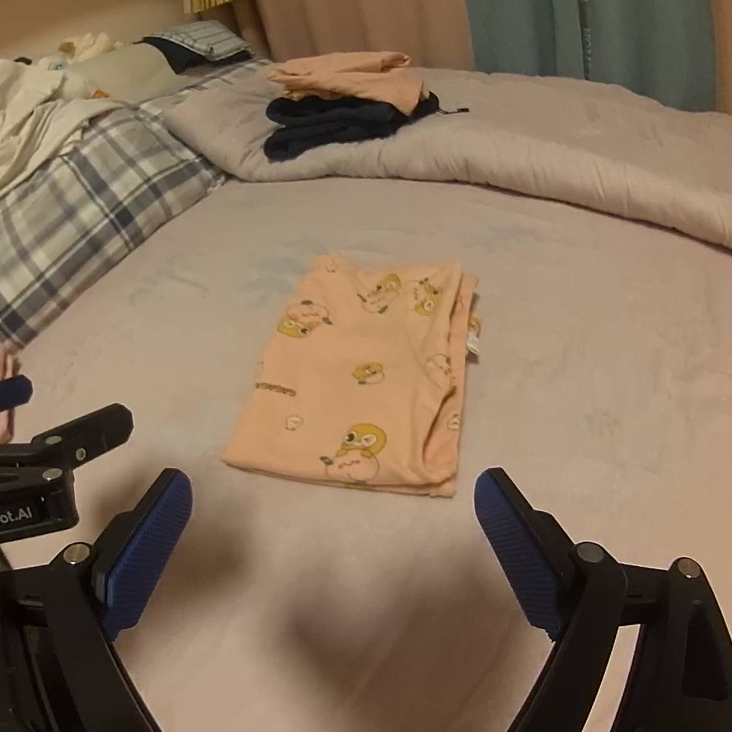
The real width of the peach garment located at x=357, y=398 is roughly 0.128 meters.
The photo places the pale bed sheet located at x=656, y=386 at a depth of 0.206 meters.
